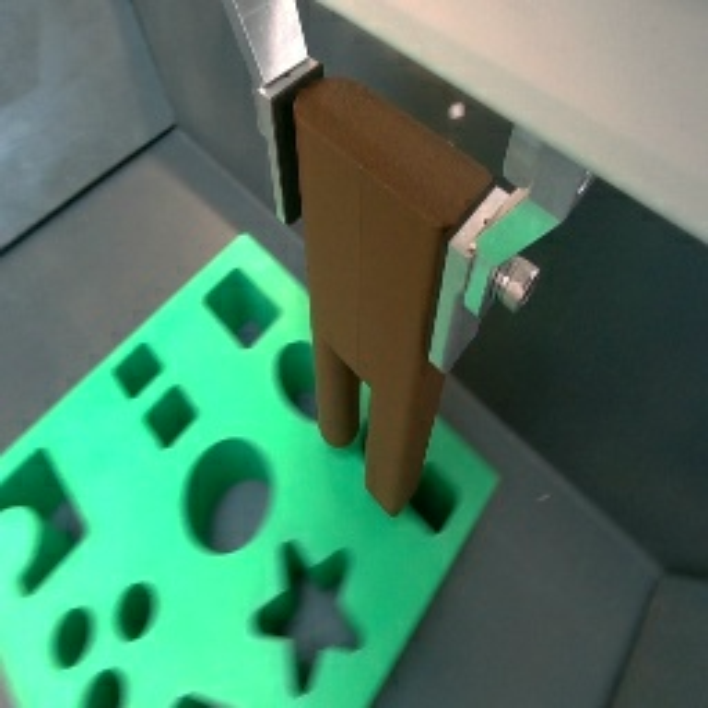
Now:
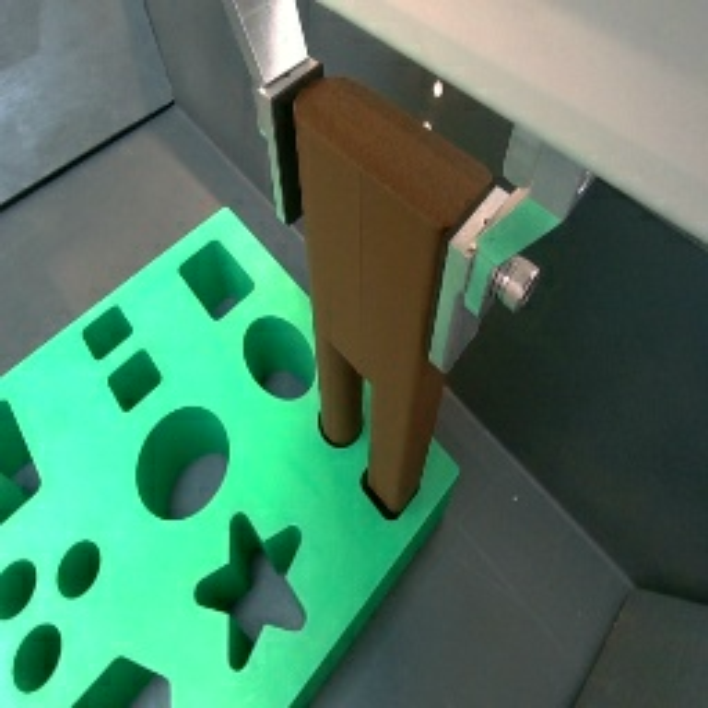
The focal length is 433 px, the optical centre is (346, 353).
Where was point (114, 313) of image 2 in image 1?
[143, 351]
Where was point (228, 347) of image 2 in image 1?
[260, 374]
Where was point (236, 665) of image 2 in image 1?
[299, 690]
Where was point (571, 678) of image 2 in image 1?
[610, 666]
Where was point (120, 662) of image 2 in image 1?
[188, 700]
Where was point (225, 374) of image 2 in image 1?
[260, 403]
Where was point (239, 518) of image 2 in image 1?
[288, 545]
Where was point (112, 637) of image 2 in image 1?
[175, 675]
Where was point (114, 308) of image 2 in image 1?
[142, 345]
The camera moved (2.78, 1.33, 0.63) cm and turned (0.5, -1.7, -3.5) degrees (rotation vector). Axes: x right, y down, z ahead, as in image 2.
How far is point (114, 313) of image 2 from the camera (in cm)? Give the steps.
Match in image 1: (143, 351)
Lens distortion: small, but non-square pixels can throw off triangulation
Depth by eye ≈ 29.7 cm
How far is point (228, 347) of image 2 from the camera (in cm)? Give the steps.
Match in image 1: (260, 374)
Lens distortion: small
Corrected for the turn = (260, 374) rotated by (-0.5, 1.7, 3.5) degrees = (272, 373)
Disparity in x = 272 - 228 = 44 px
Pixels from centre = 272 - 346 = -74 px
Depth = (focal length * move right - pixels from centre * move ahead) / disparity = (433 * 2.78 - (-74) * 0.63) / 44 = (1203.74 - (-46.62)) / 44 = 1250.36 / 44 = 28.4 cm
